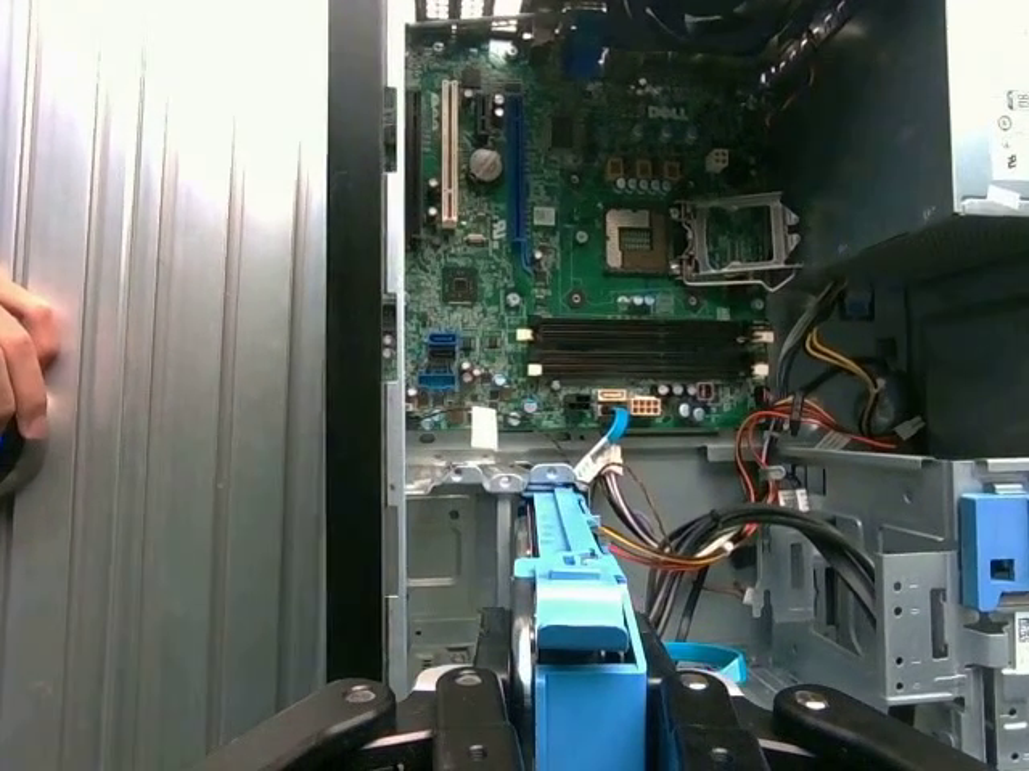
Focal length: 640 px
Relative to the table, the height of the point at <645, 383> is 1.5 cm.
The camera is 39.6 cm above the table.
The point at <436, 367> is 1.7 cm above the table.
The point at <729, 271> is 2.5 cm above the table.
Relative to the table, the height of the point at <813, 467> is 5.7 cm.
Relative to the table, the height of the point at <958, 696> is 15.0 cm.
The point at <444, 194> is 2.9 cm above the table.
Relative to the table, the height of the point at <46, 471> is 0.0 cm.
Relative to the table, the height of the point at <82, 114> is 0.0 cm.
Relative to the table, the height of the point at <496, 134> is 1.6 cm.
